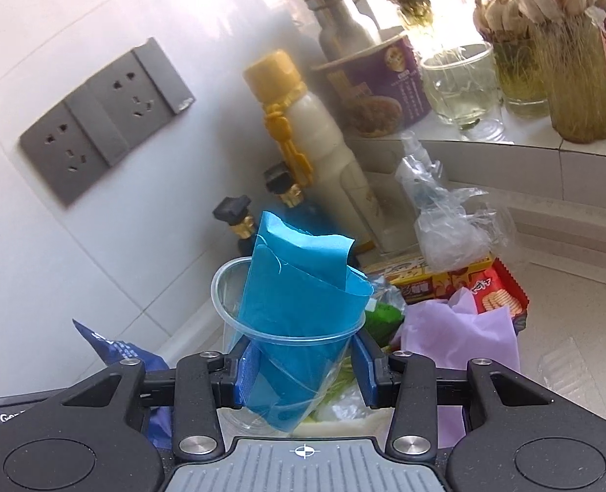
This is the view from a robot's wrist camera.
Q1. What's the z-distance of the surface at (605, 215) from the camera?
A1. 22.2 centimeters

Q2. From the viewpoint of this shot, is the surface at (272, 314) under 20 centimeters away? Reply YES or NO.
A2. YES

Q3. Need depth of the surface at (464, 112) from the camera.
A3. 31.3 centimeters

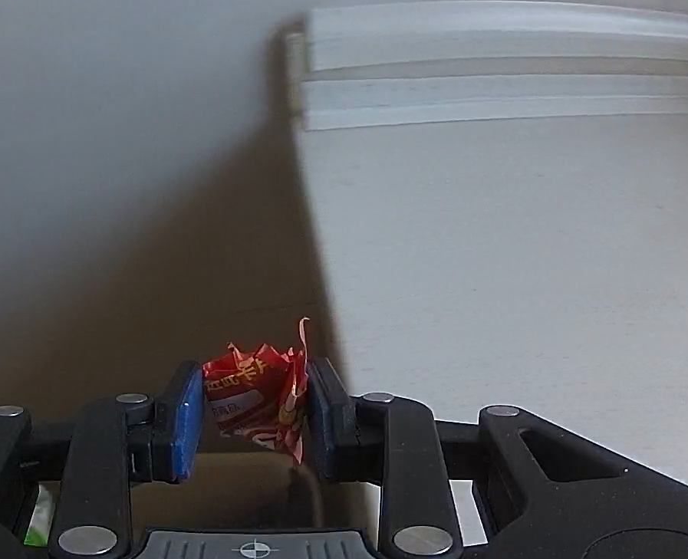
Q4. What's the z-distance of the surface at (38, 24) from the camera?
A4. 24.1 centimeters

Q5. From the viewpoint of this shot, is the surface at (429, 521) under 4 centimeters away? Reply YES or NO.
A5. NO

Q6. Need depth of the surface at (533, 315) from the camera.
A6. 22.6 centimeters

